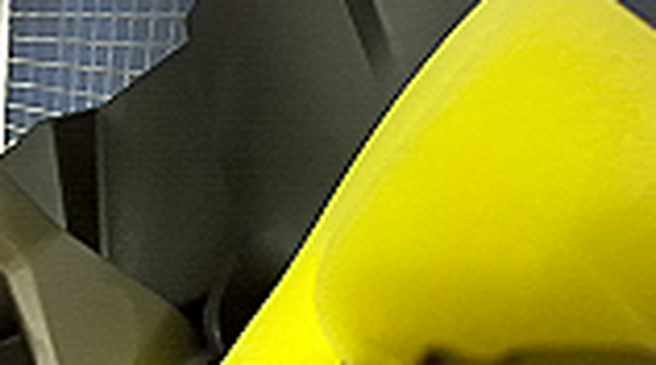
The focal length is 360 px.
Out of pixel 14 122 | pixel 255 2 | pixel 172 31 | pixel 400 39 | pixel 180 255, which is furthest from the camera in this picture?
pixel 14 122

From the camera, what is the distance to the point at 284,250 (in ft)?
0.76

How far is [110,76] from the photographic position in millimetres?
708

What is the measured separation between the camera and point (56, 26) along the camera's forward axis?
0.77m

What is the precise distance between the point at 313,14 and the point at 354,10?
29mm

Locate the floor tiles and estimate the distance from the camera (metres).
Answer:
(97, 47), 0.721 metres

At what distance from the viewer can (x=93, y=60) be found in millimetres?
728

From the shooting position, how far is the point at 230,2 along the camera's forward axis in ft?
0.88

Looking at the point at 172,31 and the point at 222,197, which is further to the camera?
the point at 172,31

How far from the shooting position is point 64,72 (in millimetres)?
764

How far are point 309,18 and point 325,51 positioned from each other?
0.03m

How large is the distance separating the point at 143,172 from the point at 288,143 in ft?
0.63

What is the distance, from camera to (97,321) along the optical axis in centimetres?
16.1

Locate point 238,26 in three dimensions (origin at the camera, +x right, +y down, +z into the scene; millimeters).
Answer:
(-65, -113, 262)

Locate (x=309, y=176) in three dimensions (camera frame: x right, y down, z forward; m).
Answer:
(-0.012, -0.004, 0.226)

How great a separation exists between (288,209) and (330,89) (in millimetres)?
80

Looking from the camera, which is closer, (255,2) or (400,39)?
(400,39)

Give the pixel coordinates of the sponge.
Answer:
[525, 192]

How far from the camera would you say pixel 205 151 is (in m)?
0.31
